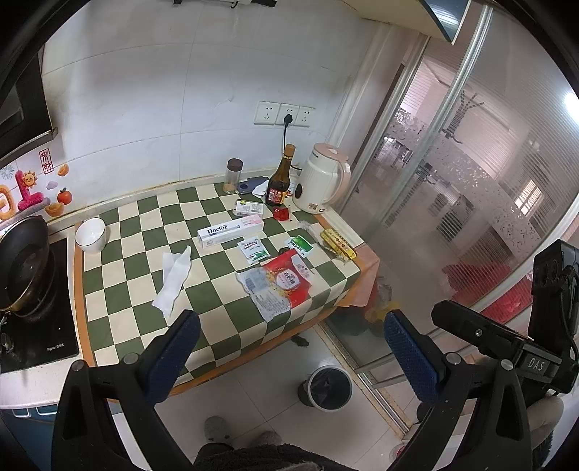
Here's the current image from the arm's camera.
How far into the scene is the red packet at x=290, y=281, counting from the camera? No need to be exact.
0.61 metres
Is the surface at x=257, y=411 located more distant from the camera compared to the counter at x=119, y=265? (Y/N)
Y
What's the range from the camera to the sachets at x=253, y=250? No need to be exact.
0.65 metres
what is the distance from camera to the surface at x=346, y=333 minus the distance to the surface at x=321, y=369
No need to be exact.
0.28 metres
